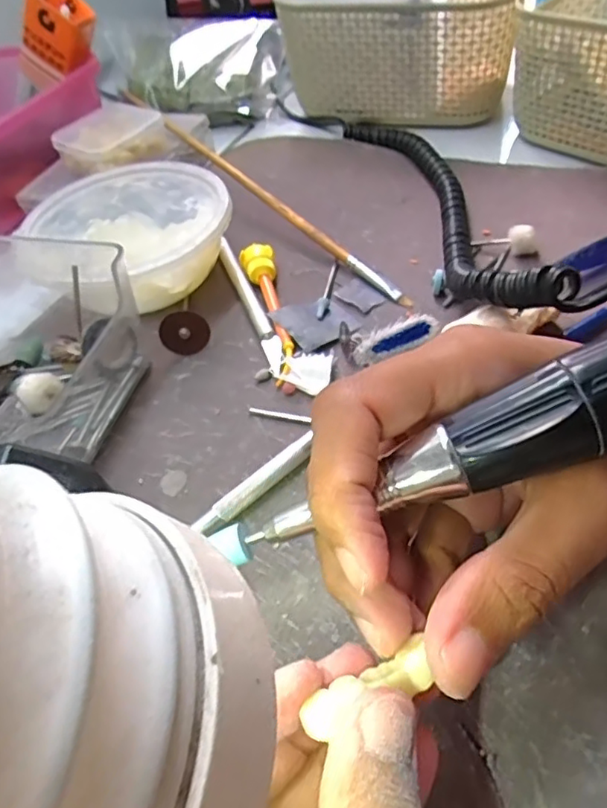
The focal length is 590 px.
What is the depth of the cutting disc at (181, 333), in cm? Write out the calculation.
Edges: (158, 333), (210, 333)
True size ≈ 2.5 cm
Size in the image = 210 − 158 = 52 px
Distance = focal length × true size ÷ size in the image = 590 × 2.5 ÷ 52 = 28.4 cm
